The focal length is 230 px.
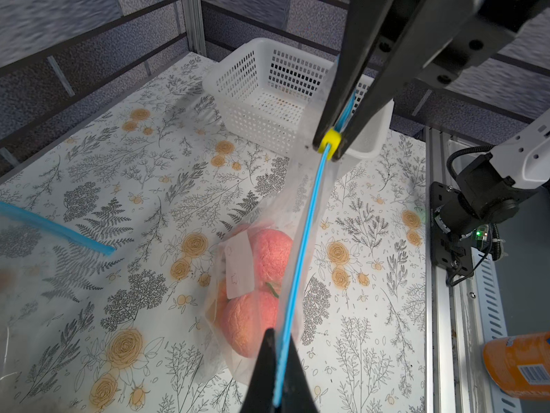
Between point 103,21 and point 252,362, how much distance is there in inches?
25.56

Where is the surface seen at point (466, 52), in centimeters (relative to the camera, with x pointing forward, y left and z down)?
(10.8, -8.8, -6.7)

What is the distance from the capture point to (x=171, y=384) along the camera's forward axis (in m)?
0.273

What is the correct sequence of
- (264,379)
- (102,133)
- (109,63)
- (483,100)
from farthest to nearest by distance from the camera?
(483,100)
(109,63)
(102,133)
(264,379)

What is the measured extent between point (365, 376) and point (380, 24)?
357 mm

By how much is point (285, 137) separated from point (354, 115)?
0.329 m

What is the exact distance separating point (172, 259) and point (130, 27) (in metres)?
0.528

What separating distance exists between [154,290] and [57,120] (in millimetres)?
398

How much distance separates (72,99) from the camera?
18.53 inches

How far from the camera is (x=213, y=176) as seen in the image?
1.468 feet

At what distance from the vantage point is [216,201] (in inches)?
16.43

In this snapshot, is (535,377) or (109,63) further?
(109,63)

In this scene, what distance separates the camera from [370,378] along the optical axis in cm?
30.6

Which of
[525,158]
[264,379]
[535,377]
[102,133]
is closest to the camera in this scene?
[264,379]

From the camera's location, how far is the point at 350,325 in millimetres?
337

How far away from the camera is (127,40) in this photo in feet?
1.758

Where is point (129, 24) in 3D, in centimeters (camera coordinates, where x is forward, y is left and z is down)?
(52.7, 33.4, -38.9)

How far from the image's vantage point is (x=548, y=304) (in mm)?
403

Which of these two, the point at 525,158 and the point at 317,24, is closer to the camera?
the point at 525,158

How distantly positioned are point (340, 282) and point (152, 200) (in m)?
0.339

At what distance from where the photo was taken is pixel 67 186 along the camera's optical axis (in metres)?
0.389

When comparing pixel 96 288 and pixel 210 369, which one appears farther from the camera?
pixel 96 288

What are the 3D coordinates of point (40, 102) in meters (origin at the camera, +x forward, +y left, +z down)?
(0.423, 0.430, -0.178)
